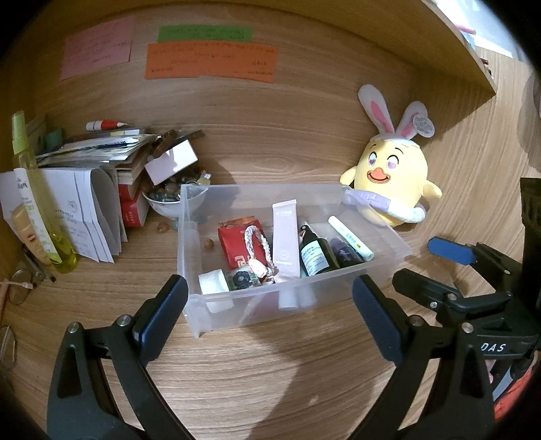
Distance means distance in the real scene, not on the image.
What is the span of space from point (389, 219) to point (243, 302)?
297 millimetres

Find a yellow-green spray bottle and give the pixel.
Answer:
(37, 200)

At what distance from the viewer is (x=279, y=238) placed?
25.0cm

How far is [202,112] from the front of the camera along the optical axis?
28.8 centimetres

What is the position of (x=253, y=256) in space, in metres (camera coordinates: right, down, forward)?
(-0.017, 0.038, 0.210)

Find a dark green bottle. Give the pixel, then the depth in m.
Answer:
(314, 254), 0.235 m

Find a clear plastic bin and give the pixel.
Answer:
(379,237)

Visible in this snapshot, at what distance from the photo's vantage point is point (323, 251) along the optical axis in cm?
23.5

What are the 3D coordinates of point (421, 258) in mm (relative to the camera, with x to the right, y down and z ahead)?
(290, 77, 315)

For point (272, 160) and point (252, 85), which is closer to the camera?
point (252, 85)

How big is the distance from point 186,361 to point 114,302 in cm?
11.0

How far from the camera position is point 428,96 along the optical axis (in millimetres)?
286

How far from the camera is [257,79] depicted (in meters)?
0.28

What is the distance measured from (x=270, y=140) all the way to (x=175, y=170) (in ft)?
0.57

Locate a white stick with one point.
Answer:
(350,239)

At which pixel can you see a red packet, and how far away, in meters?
(238, 245), 0.250 meters

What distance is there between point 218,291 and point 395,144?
1.181 ft

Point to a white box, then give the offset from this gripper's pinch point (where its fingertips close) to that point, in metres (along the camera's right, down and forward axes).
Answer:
[171, 162], offset (-0.134, -0.110, 0.121)

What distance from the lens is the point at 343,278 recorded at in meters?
0.18

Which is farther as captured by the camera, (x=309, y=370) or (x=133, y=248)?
(x=133, y=248)

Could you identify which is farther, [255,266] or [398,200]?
[398,200]

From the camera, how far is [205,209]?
0.879 ft

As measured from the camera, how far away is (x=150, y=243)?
257 mm
